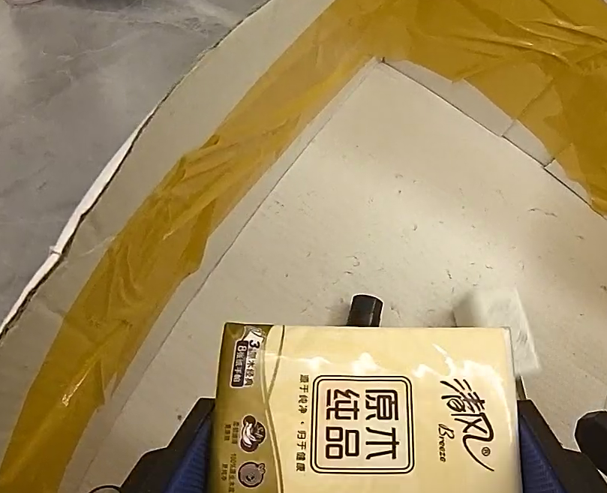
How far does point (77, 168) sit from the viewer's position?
21.2cm

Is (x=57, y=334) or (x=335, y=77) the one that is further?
(x=335, y=77)

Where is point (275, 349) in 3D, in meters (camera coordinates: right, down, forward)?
(-0.007, 0.024, 0.107)

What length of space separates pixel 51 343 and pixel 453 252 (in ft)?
0.617

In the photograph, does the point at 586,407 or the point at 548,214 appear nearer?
the point at 586,407

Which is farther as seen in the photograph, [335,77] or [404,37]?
[404,37]

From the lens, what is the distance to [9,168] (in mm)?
207

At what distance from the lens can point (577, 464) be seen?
0.074 m

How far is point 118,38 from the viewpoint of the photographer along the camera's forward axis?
249 mm

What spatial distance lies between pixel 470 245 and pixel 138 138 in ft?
0.603

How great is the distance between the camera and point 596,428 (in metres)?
0.105

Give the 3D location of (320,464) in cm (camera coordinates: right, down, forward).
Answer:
(0.3, 4.6, 9.1)

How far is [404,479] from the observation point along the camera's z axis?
3.44 inches

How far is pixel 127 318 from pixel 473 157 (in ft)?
0.668

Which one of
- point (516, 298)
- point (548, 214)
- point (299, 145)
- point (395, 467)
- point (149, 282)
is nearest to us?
point (395, 467)

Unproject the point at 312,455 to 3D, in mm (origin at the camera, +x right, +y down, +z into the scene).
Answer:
(1, 45, 92)

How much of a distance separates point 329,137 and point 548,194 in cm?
13.7

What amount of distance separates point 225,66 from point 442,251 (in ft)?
0.502

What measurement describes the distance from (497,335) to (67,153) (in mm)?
215

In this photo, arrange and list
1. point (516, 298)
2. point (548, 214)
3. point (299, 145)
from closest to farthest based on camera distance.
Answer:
point (516, 298)
point (299, 145)
point (548, 214)

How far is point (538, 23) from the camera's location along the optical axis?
0.186 metres

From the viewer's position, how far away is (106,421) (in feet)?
0.534

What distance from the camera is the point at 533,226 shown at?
0.789 ft
